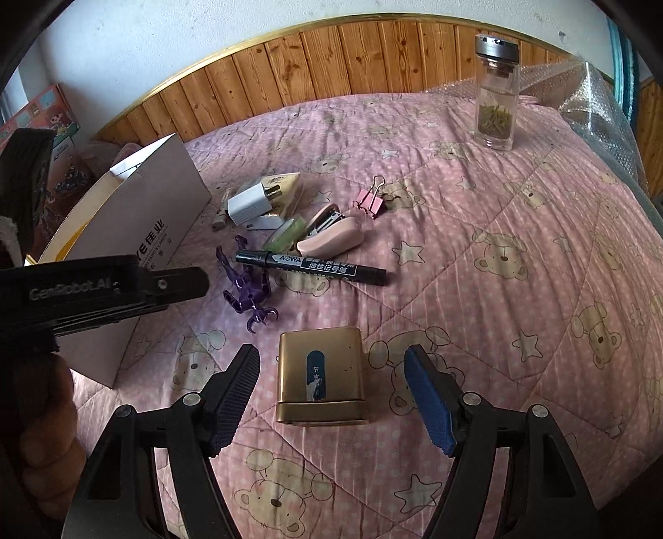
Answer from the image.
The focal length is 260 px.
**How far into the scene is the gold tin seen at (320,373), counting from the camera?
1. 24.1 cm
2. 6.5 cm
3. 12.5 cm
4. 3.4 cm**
3. 12.5 cm

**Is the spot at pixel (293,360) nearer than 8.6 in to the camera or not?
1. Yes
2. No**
1. Yes

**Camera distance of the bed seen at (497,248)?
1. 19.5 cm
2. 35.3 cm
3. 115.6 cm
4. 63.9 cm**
1. 19.5 cm

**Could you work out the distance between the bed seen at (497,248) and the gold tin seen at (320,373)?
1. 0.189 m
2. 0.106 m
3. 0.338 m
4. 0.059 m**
1. 0.189 m

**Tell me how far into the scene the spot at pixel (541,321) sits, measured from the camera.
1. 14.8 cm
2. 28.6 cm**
1. 14.8 cm

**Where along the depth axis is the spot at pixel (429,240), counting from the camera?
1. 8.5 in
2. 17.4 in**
1. 8.5 in

